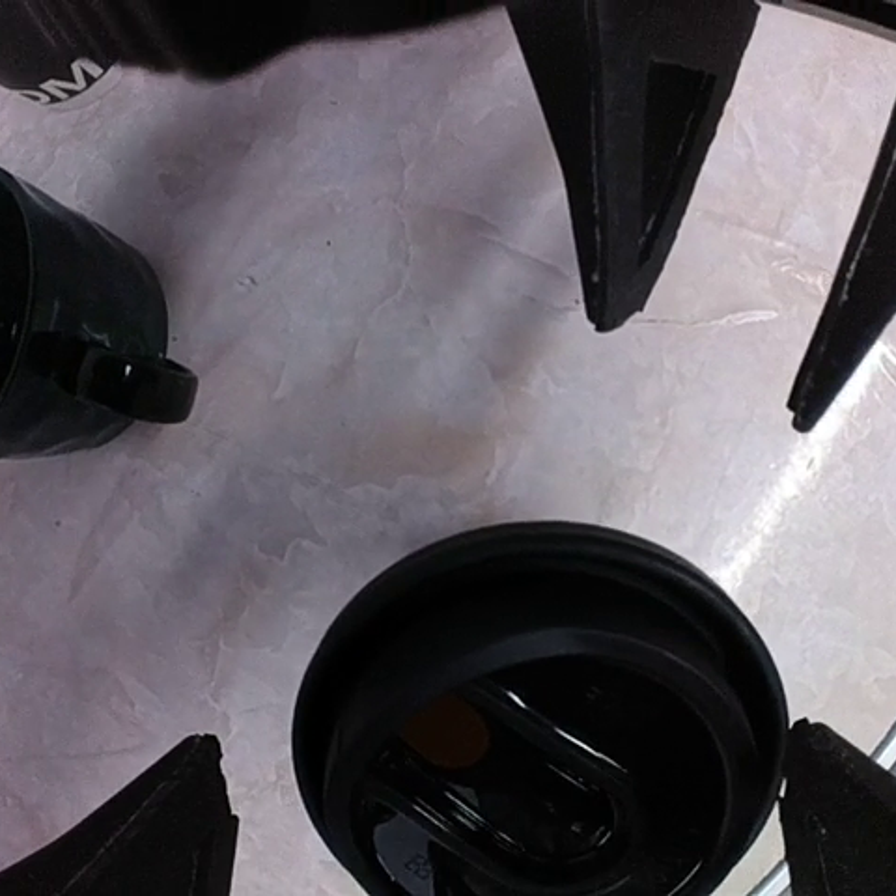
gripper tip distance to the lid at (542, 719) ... 1.1 centimeters
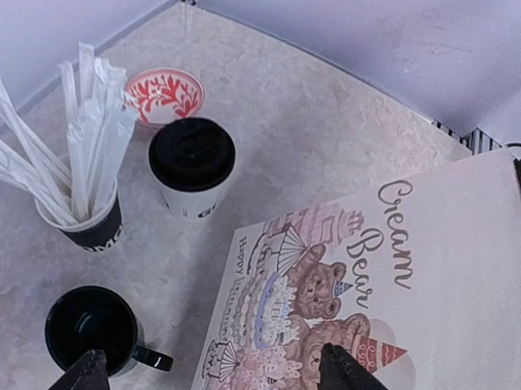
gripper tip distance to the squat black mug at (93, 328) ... 30.2 centimeters
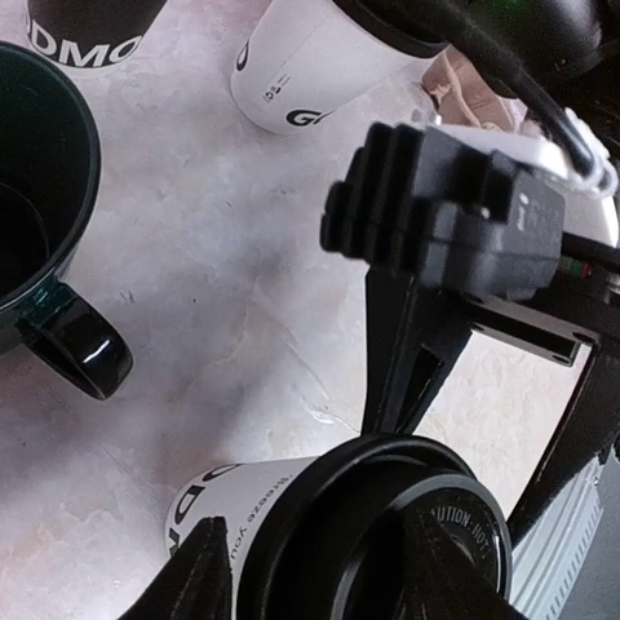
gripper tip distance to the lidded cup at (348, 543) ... 1.1 centimeters
